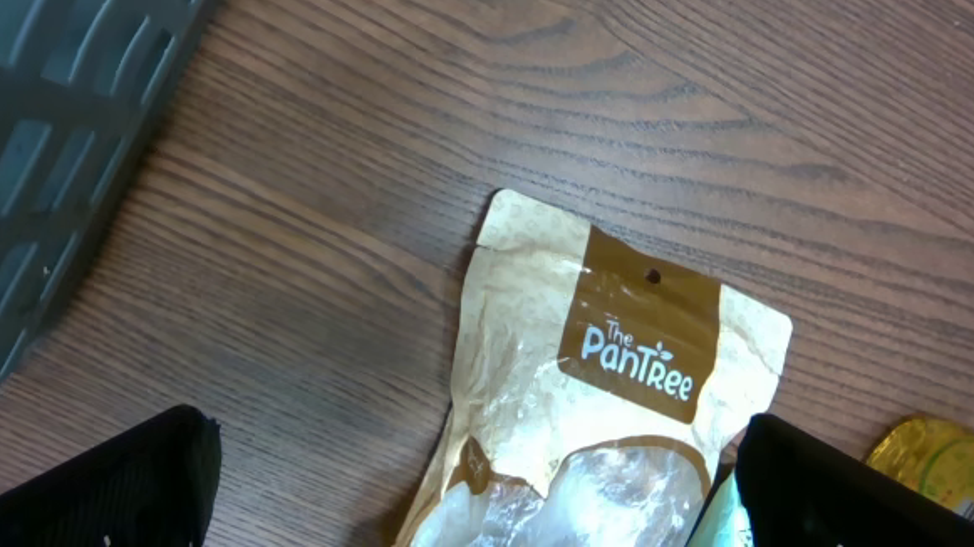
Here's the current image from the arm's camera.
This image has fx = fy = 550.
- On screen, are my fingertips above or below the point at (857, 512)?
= above
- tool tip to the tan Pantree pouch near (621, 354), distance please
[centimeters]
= 13.4
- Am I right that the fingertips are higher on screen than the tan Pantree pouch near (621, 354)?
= no
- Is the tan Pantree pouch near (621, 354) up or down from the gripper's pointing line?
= down
